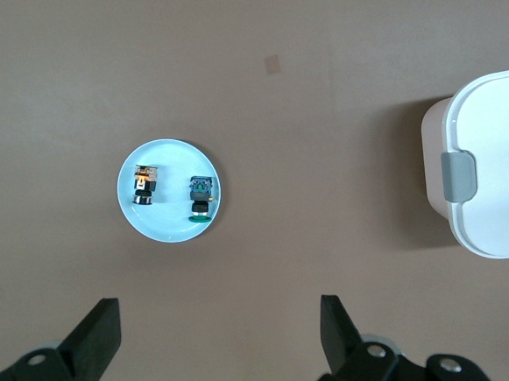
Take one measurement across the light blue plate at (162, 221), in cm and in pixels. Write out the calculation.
Actual size ≈ 18.4 cm
Opposite edges: (169, 139), (169, 242)
Size in pixels = 242 - 139 = 103 px
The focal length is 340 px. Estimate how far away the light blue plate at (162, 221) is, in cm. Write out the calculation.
Depth = focal length × actual size / size in pixels = 340 × 18.4 / 103 = 60.7 cm
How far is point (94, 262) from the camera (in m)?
0.645
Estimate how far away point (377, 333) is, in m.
0.620
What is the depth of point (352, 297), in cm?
61.4
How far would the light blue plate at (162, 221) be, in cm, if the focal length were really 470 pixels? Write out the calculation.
Depth = focal length × actual size / size in pixels = 470 × 18.4 / 103 = 84.0 cm
